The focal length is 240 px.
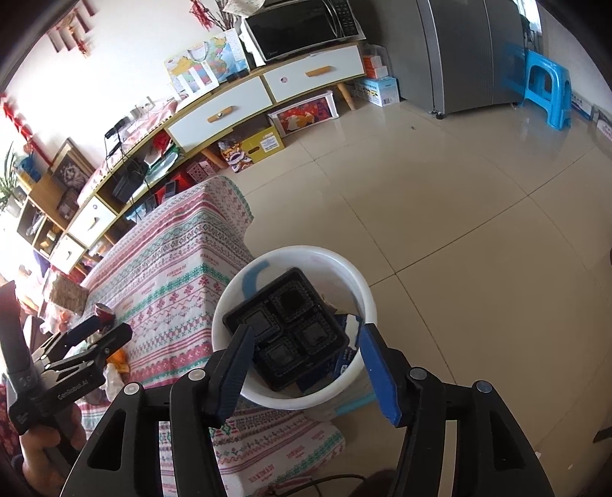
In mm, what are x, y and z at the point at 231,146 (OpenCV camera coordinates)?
(-362, -582, 966)

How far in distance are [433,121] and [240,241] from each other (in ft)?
3.268

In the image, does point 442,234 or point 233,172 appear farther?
point 233,172

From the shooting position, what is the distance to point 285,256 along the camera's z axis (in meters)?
0.294

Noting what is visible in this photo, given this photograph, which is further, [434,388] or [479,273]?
[479,273]

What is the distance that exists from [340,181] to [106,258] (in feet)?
2.542

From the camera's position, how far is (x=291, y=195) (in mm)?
806

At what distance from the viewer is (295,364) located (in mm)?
263

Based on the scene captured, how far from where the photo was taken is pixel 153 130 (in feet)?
2.513

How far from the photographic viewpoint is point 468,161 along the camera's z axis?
64.4 centimetres

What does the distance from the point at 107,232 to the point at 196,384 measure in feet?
5.164

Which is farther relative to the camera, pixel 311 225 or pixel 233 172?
pixel 233 172

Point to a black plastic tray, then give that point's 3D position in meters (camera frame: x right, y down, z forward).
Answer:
[291, 329], at (-0.020, 0.072, 0.274)

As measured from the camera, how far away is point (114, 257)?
17.57 inches

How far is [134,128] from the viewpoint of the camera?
798 mm

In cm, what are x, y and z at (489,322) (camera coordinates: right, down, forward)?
(41.6, 12.1, 41.2)

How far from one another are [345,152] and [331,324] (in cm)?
78.9

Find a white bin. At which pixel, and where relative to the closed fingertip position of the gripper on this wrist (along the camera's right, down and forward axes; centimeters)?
[344,275], offset (4.1, -2.9, 13.7)

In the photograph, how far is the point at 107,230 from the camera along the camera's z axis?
105.2cm
